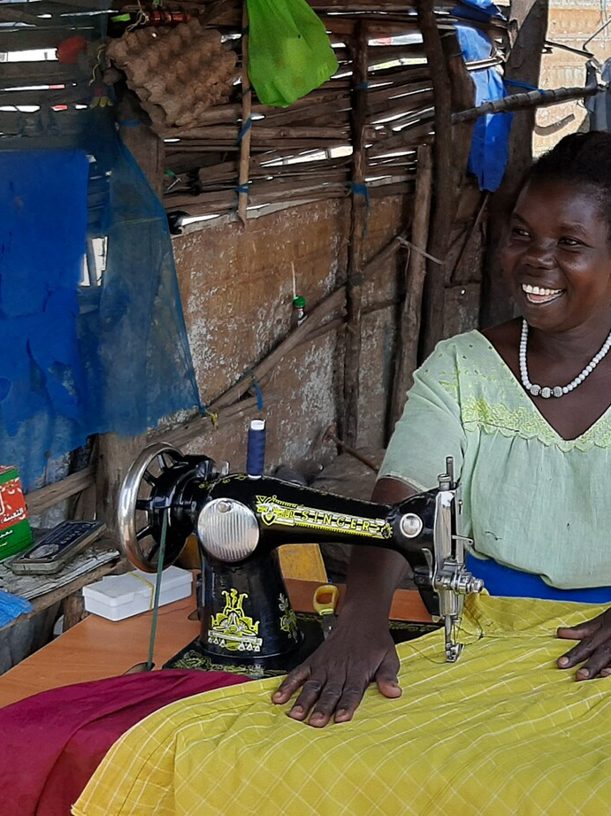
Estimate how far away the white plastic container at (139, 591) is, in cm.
225.0
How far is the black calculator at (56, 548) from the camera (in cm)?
300.2
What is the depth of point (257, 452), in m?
2.170
